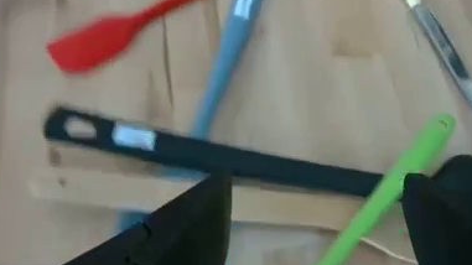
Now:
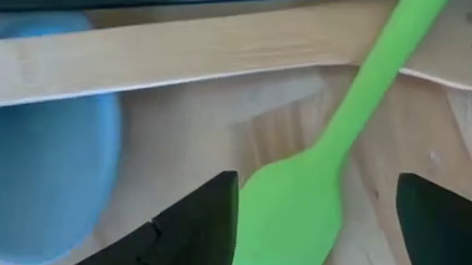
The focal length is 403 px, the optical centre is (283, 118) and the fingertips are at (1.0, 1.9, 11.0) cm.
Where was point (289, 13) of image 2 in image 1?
[306, 196]
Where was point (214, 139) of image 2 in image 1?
[254, 257]
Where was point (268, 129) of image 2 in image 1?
[285, 257]
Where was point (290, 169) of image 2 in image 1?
out of view
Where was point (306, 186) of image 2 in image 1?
out of view
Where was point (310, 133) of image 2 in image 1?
[309, 264]
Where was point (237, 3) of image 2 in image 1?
[282, 185]
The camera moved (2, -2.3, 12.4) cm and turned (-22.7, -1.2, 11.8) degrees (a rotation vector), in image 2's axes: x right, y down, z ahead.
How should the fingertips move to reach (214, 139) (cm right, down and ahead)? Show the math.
In image 1: (254, 257)
Lens distortion: small
Without the rotation = (254, 257) rotated by (22.7, 1.2, -11.8) degrees = (275, 95)
Disparity in x = 275 − 214 = 61 px
Pixels from centre = 275 − 283 = -8 px
Depth = (focal length × move right − pixels from centre × move ahead) / disparity = (403 × 2 − (-8) × 12.4) / 61 = (806 − (-99.2)) / 61 = 905.2 / 61 = 14.8 cm
Right of the camera = (x − centre x) × depth / focal length = (214 − 283) × 14.8 / 403 = -2.5 cm
Down from the camera = (y − centre y) × depth / focal length = (139 − 118) × 14.8 / 403 = 0.8 cm
From the fingertips = (right, down, depth) − fingertips = (-2.5, 0.8, 14.8) − (1.0, 1.9, 11.0) = (-3.5, -1.1, 3.8) cm
Would closing now pinch that exact spot? no
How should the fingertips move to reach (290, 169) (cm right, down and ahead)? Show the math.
In image 1: out of view, so can't triangulate
Depth by eye ≈ 14.2 cm
Right of the camera = (x − centre x) × depth / focal length = (290 − 283) × 14.2 / 403 = 0.2 cm
Down from the camera = (y − centre y) × depth / focal length = (169 − 118) × 14.2 / 403 = 1.8 cm
From the fingertips = (right, down, depth) − fingertips = (0.2, 1.8, 14.2) − (1.0, 1.9, 11.0) = (-0.8, -0.1, 3.2) cm
Would closing now pinch that exact spot? no
